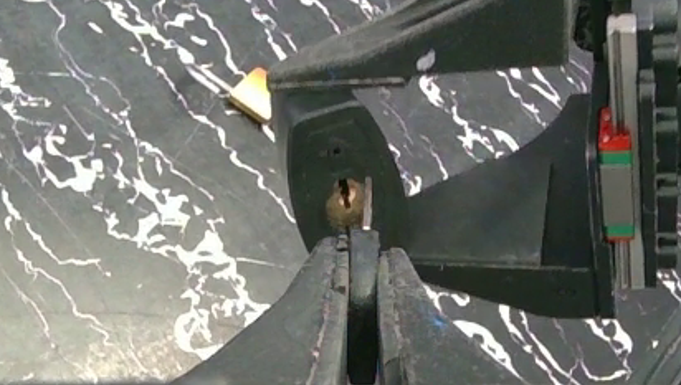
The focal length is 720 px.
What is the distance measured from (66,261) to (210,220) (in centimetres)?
8.6

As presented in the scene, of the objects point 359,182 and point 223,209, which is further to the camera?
point 223,209

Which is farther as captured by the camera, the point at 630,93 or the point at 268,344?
the point at 630,93

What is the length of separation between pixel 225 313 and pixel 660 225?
28.0 cm

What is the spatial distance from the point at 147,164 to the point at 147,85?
0.062 m

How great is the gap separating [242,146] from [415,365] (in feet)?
1.325

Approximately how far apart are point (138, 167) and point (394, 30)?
0.936ft

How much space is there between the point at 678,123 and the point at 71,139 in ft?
1.149

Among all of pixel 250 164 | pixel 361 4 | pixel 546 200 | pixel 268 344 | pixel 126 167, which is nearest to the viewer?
pixel 268 344

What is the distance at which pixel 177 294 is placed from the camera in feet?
1.337

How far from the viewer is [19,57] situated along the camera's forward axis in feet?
1.456

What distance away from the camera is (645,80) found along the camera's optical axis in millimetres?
161

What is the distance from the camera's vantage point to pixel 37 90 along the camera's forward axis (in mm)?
437

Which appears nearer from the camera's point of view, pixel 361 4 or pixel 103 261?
pixel 103 261

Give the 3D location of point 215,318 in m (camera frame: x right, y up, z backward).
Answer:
(-0.070, -0.071, -0.410)

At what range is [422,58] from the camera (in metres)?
0.172

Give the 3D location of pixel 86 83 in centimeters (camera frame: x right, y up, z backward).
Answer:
(-15.9, 6.9, -45.4)

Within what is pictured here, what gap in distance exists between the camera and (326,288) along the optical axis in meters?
0.115

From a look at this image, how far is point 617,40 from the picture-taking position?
0.161 m

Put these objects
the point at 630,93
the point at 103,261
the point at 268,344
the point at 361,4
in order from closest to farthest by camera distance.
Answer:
the point at 268,344 < the point at 630,93 < the point at 103,261 < the point at 361,4

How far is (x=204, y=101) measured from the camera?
0.485m

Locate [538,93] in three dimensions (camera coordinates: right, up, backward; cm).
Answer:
(18.0, 9.0, -64.1)

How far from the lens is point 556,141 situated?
0.792 ft
